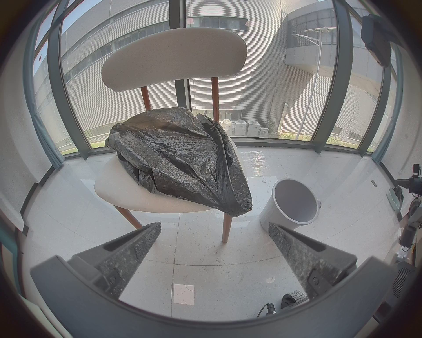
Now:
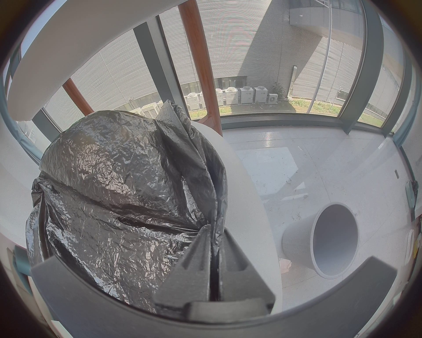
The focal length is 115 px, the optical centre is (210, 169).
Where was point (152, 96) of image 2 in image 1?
hidden
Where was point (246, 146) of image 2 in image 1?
hidden
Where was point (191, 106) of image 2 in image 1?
hidden
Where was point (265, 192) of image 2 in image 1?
hidden
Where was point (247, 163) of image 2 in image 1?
hidden
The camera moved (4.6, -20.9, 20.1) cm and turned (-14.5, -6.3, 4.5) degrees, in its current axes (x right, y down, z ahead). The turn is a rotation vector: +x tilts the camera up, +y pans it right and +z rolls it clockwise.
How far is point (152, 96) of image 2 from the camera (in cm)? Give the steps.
Same point in image 1: hidden, so can't triangulate
Depth ≈ 58.8 cm
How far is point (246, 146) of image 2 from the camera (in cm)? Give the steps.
Same point in image 1: hidden, so can't triangulate
Depth ≈ 65.9 cm
